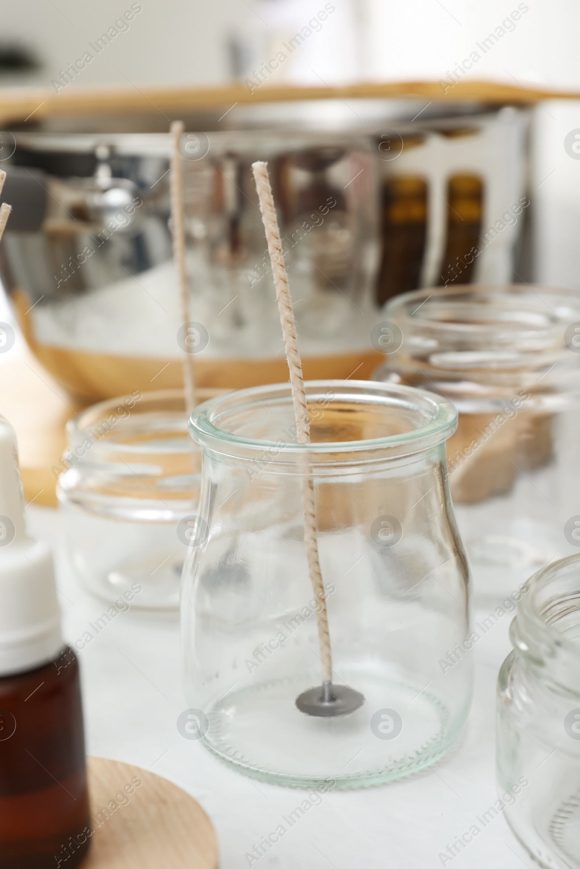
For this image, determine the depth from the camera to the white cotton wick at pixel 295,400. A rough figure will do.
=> 13 inches.
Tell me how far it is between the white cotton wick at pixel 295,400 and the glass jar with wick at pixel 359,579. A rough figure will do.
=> 2 inches.
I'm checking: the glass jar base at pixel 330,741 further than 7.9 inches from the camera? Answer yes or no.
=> Yes.
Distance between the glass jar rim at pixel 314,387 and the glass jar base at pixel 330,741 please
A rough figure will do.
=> 3 inches.
